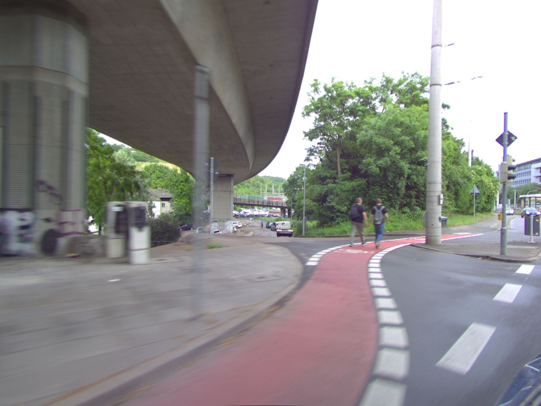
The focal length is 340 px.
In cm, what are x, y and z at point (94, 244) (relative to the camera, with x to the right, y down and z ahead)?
(-452, 101, 857)

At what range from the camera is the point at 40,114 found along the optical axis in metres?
8.24

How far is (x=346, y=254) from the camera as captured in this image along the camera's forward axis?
10068 millimetres

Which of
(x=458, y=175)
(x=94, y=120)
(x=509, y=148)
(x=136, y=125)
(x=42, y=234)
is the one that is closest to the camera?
(x=42, y=234)

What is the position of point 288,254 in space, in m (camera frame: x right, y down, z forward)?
(0.53, 1.45, 9.79)

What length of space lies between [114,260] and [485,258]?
1010 centimetres

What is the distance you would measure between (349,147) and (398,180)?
12.6 metres

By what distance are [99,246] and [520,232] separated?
21884mm

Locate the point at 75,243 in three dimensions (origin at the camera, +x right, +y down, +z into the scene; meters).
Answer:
(-5.13, 1.02, 8.80)

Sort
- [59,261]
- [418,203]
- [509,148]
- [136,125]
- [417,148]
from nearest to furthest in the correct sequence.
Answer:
1. [59,261]
2. [509,148]
3. [136,125]
4. [417,148]
5. [418,203]

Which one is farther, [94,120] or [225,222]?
[225,222]

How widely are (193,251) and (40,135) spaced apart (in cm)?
546

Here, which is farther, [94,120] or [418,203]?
[418,203]

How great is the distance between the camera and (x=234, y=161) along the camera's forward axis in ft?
151

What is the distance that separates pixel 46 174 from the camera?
8.34m

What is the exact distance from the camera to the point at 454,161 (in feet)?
113

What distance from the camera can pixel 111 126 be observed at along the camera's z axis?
883 inches

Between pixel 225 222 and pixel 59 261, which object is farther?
pixel 225 222

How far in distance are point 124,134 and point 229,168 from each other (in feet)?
101

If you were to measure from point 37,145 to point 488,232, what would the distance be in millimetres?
22053

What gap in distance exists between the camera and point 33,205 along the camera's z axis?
8.18 m

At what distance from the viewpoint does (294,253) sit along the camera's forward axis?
10.2 meters

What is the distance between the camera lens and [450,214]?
91.1ft
